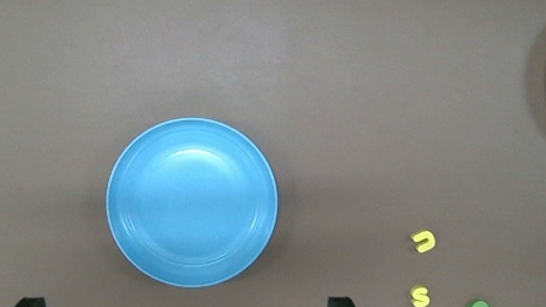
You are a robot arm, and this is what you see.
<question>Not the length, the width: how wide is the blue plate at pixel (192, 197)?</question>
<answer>Roughly 198 millimetres.</answer>
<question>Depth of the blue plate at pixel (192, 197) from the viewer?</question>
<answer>Roughly 571 millimetres.</answer>
